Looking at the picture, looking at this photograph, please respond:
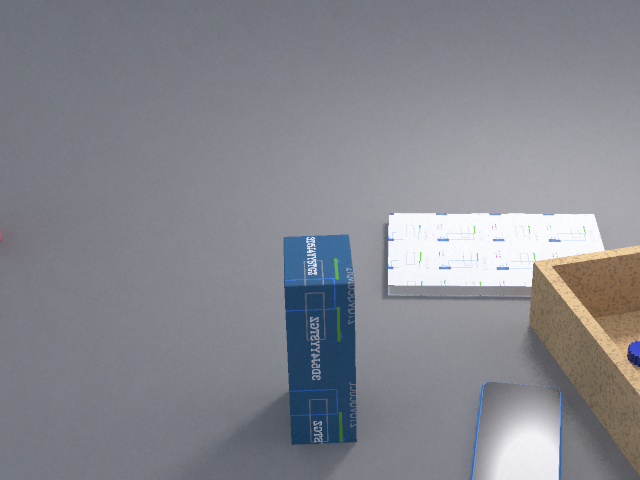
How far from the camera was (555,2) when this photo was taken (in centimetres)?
216.9

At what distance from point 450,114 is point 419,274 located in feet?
1.547

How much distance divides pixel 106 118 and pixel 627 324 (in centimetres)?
84.8

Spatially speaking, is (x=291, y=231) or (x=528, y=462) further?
(x=291, y=231)

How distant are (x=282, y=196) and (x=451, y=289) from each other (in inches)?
12.17

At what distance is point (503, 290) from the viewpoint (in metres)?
1.320

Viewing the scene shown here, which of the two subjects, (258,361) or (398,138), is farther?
(398,138)

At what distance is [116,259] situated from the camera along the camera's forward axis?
1.414m

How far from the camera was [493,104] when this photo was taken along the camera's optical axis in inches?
70.04

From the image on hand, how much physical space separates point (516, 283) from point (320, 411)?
0.327m

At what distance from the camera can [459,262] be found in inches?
53.58

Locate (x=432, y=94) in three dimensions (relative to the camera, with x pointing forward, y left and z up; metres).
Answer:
(1.817, -0.167, 0.216)

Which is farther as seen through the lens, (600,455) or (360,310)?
(360,310)

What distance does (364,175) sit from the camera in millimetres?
1588

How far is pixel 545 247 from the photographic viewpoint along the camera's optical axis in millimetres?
1385

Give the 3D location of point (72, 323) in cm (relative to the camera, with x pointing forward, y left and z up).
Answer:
(129.8, 26.3, -8.9)

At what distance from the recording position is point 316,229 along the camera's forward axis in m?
1.464
